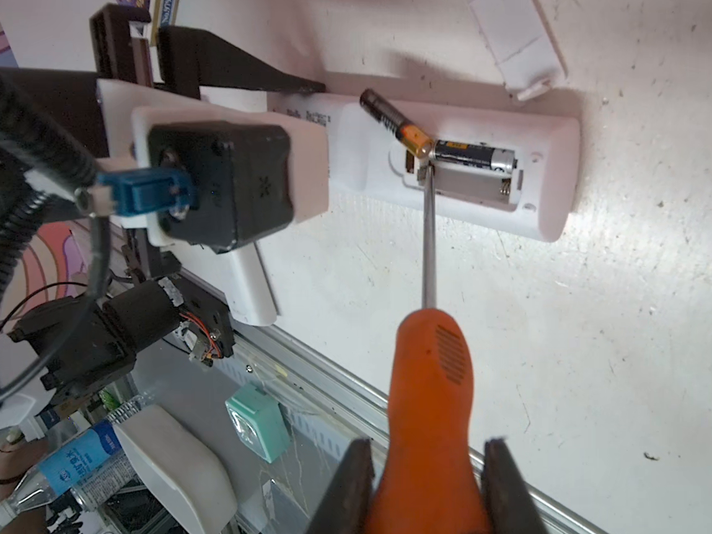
[INFO] depth excess of the spot at pixel (144, 392) over the spot at pixel (196, 46): 70.3 cm
[INFO] depth to the spot at pixel (180, 509): 78.3 cm
[INFO] farther from lens, the spot at pixel (30, 322) or the spot at pixel (144, 84): the spot at pixel (30, 322)
[INFO] distance from camera to the spot at pixel (380, 319): 30.7 cm
[INFO] the spot at pixel (271, 283) z-depth: 38.9 cm
